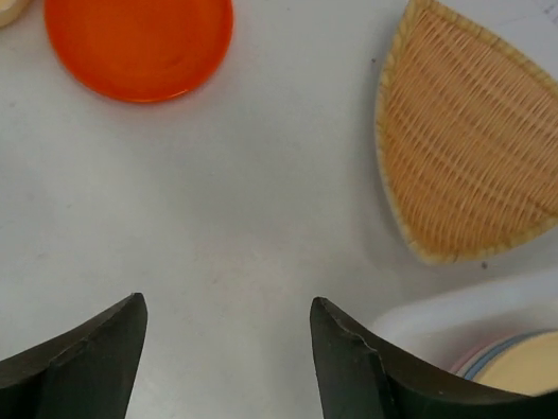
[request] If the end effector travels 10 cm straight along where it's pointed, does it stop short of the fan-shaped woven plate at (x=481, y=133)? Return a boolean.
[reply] True
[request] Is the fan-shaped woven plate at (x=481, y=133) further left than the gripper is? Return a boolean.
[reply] False
